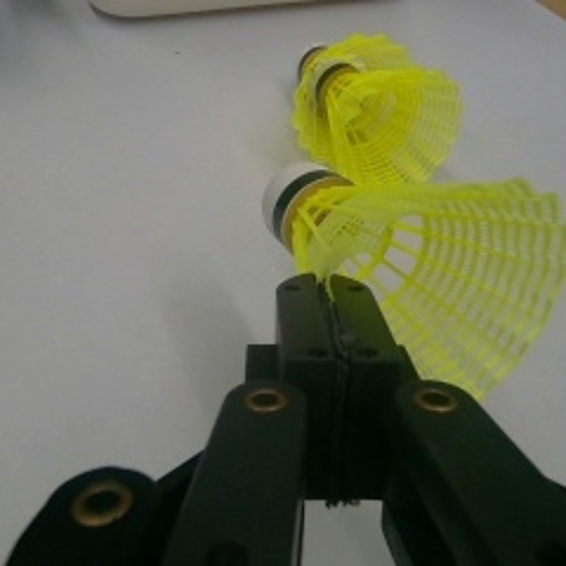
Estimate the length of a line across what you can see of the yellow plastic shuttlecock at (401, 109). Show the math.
True span ≈ 7.8 cm
Endpoints: (295, 109), (461, 109)
Apparent span = 461 − 295 = 166 px
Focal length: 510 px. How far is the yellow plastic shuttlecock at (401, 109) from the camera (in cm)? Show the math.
Distance from the camera = focal length × true span / apparent span = 510 × 7.8 / 166 = 24.0 cm
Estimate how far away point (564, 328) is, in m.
0.213
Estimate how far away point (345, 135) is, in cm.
25.4
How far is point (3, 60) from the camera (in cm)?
29.4
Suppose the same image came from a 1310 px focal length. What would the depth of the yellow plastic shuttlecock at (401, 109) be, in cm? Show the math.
Distance from the camera = focal length × true span / apparent span = 1310 × 7.8 / 166 = 61.6 cm
